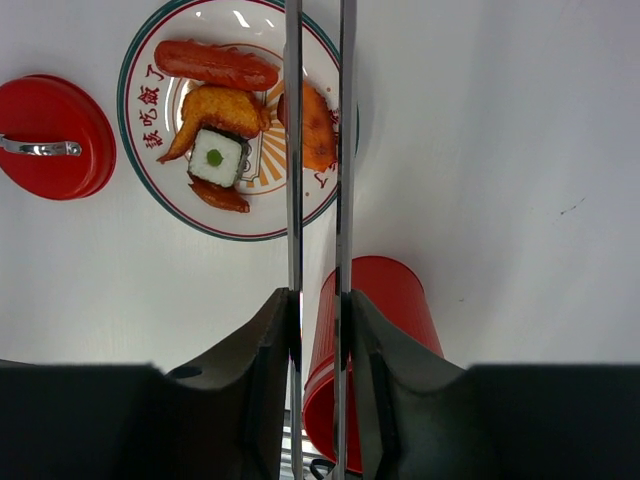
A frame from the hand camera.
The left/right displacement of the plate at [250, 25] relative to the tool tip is 53 mm to the left.
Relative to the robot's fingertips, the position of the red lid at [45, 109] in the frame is higher.
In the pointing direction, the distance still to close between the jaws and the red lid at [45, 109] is 214 mm.
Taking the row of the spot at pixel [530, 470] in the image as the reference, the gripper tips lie above it.
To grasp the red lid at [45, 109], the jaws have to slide left.
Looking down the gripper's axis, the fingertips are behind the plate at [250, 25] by 236 mm.
